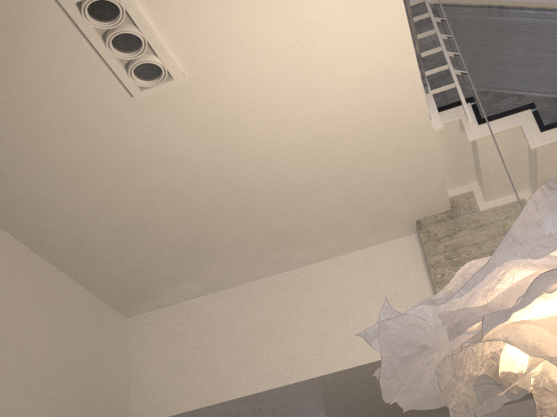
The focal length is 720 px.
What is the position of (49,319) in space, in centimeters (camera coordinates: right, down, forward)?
(-138, 67, 437)

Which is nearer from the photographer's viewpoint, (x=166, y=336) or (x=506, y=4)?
(x=506, y=4)

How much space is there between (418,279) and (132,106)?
7.53 ft

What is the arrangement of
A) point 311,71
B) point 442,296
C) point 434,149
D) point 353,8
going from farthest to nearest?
1. point 434,149
2. point 311,71
3. point 353,8
4. point 442,296

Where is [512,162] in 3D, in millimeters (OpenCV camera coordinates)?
(1422, -282, 4338)

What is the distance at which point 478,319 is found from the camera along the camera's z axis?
1.60 metres

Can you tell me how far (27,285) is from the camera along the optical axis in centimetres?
426

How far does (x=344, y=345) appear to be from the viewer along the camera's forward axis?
473 cm

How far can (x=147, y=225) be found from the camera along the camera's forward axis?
14.4 feet

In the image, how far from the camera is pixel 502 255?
1.60 meters

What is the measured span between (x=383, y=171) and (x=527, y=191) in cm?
106

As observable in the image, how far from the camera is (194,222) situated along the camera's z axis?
4434 millimetres

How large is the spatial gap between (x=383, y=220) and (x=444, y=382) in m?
2.95

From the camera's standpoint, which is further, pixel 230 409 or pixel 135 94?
pixel 230 409

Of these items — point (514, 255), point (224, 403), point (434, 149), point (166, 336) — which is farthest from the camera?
point (166, 336)

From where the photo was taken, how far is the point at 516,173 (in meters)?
4.45

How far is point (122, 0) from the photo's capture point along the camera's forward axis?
2949mm

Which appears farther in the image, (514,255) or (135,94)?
(135,94)

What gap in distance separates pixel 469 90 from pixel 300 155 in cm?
179

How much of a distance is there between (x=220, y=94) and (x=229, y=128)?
26 cm

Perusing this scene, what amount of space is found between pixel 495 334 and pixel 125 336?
13.0ft

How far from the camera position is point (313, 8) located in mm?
3166

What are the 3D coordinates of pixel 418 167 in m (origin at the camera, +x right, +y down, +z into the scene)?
(0.84, -0.25, 4.30)
